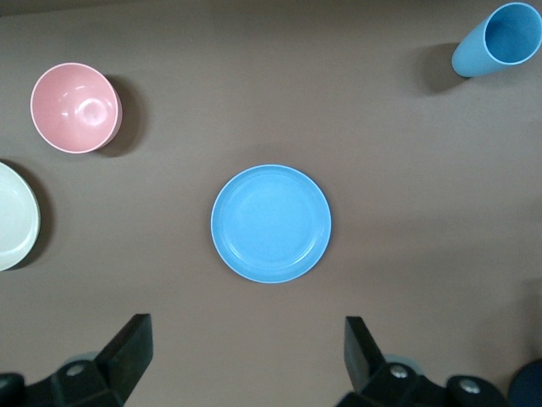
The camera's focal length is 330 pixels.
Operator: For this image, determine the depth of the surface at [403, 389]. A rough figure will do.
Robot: Depth: 96 millimeters.
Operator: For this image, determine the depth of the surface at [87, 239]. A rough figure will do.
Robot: Depth: 573 millimeters.
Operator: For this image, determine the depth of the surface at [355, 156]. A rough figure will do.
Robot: Depth: 549 millimeters.
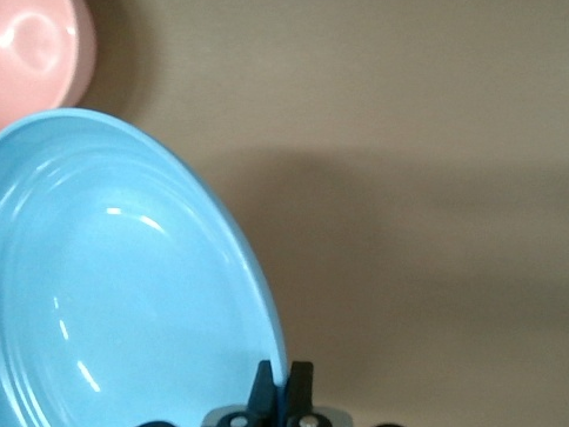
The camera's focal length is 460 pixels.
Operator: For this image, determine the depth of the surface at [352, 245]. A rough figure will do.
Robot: Depth: 341 millimeters.
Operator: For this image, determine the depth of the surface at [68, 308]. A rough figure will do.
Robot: Depth: 184 millimeters.
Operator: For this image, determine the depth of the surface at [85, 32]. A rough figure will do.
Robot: Depth: 300 millimeters.
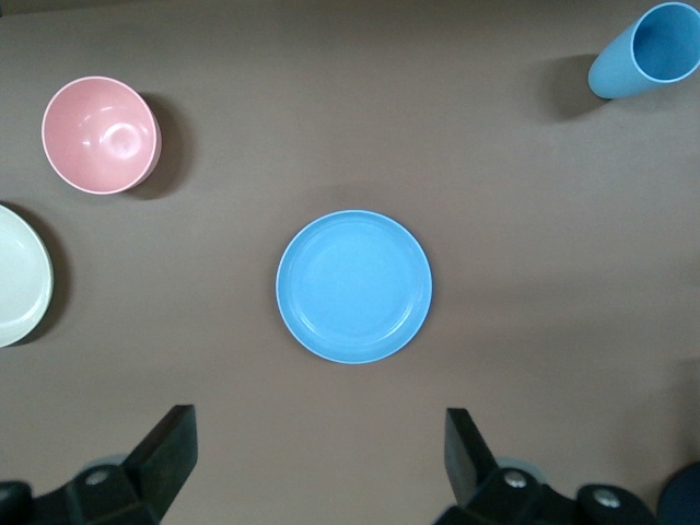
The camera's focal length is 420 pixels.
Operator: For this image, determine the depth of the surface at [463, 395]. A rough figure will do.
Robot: Depth: 577 millimeters.
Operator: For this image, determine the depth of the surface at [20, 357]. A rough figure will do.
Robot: Depth: 578 millimeters.
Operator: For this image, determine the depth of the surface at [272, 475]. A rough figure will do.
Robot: Depth: 593 millimeters.
